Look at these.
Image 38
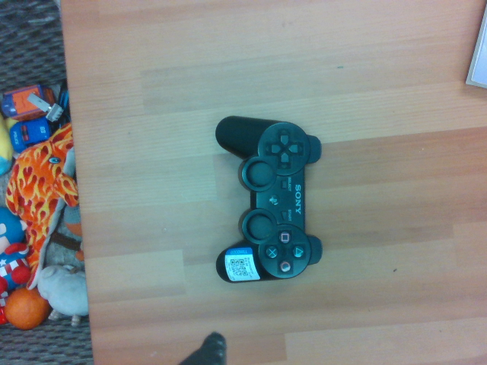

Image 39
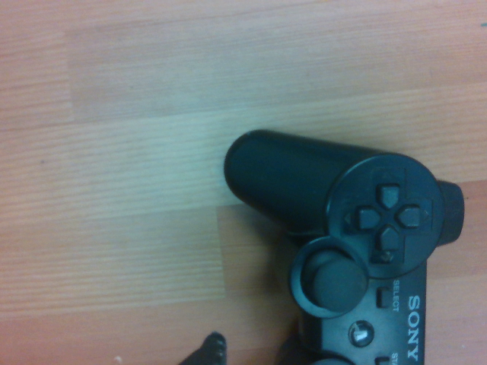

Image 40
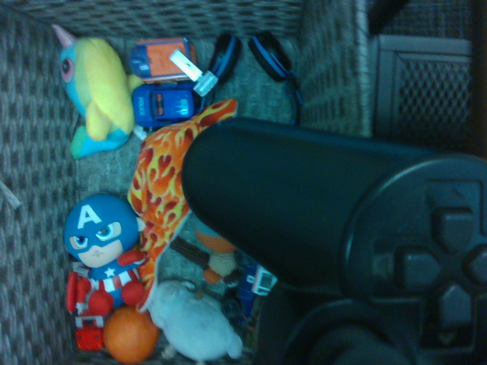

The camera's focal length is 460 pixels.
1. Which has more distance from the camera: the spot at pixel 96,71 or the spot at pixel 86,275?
The spot at pixel 86,275 is further.
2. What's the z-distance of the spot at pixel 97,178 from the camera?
Looks like 0.630 metres.
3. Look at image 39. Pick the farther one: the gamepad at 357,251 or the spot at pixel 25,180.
The spot at pixel 25,180 sits farther back.
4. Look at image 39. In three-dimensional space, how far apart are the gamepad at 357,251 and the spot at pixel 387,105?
My estimate is 0.071 metres.
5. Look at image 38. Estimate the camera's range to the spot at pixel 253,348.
0.411 metres, roughly.
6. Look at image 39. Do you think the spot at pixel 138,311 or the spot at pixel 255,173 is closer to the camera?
The spot at pixel 255,173.
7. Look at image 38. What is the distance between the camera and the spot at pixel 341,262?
0.410 metres.
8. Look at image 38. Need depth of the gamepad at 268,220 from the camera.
The depth is 0.349 metres.
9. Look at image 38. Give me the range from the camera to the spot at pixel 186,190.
0.413 metres or so.
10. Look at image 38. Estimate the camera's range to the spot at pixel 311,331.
That's 0.410 metres.
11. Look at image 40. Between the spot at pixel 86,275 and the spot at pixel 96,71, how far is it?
About 0.270 metres.
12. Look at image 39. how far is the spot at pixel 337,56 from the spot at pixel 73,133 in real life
Just about 0.108 metres.
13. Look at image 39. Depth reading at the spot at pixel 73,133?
The camera is 0.183 metres from the spot at pixel 73,133.
